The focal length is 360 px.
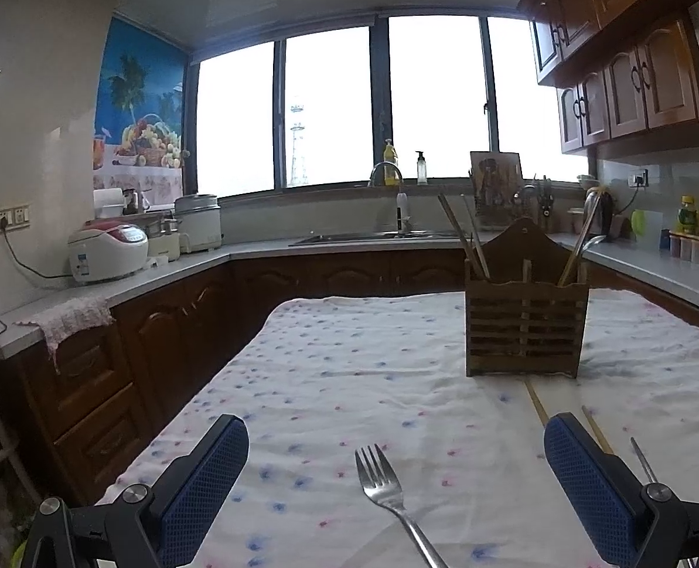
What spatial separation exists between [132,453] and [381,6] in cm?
257.4

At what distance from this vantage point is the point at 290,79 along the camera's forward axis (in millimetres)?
2071

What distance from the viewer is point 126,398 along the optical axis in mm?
890

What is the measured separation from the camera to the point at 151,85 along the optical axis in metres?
1.748

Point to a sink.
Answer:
[368,237]

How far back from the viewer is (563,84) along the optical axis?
1.547m

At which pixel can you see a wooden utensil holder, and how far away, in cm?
[526,316], 37.3 cm

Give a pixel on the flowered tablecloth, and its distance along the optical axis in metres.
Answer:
(333, 381), 0.424 metres

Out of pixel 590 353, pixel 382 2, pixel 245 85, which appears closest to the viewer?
pixel 590 353

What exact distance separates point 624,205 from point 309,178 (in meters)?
1.847

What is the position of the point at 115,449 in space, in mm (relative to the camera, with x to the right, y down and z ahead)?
(-694, 445, 797)

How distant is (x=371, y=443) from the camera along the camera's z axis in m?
0.299

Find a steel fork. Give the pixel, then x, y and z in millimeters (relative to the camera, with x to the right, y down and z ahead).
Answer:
(426, 542), at (44, 164, 183)

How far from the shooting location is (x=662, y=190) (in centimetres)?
115.0

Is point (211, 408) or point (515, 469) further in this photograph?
point (211, 408)

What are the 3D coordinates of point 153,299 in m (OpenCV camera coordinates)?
(-0.654, 0.040, 1.072)

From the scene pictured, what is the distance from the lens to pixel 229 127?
2.188 meters

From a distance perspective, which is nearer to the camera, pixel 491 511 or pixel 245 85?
pixel 491 511

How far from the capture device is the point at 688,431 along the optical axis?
0.209 meters

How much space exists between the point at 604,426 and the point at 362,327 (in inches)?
16.24

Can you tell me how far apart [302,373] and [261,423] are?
0.387ft
